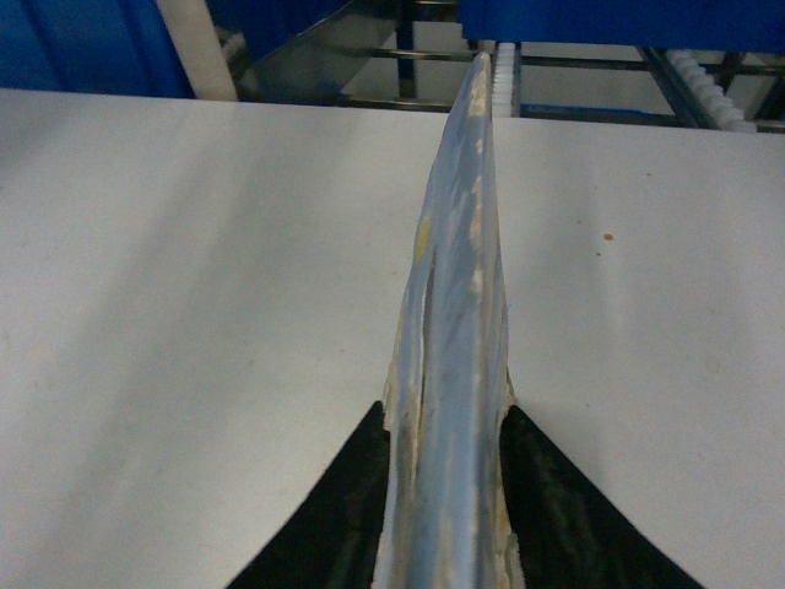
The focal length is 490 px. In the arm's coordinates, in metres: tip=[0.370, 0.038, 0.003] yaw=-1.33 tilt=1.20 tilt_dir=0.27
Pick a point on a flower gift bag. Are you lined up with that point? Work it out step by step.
Flower gift bag: pixel (454, 282)
Going straight down, the gripper lands at: (447, 415)
Gap right in the image ~ 0.003 m
Gap up in the image ~ 0.015 m
Image right, in the arm's axes = (cos(yaw), sin(yaw)) = (cos(-1.33), sin(-1.33)) = (0.238, -0.971)
Image up, in the arm's axes = (-sin(yaw), cos(yaw)) = (0.971, 0.238)
Move = gap right * image right + gap up * image up = 0.003 * (0.238, -0.971) + 0.015 * (0.971, 0.238) = (0.015, 0.001) m
Goal = tip + move = (0.370, 0.038) + (0.015, 0.001) = (0.385, 0.039) m
Length of the move = sqrt(0.015**2 + 0.001**2) = 0.015 m
Lined up (within 0.02 m)? 0.015 < 0.02, so yes
